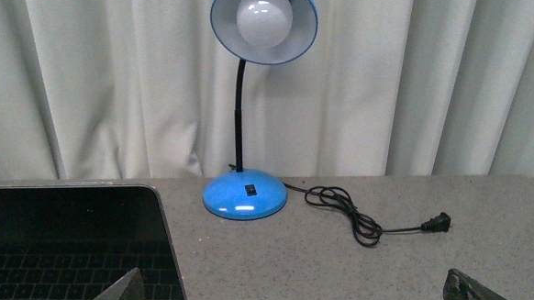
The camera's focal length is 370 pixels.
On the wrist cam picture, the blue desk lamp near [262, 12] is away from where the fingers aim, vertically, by 47 millimetres up.
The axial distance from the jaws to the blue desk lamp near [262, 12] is 336 millimetres.
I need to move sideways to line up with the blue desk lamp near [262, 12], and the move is 3 millimetres left.
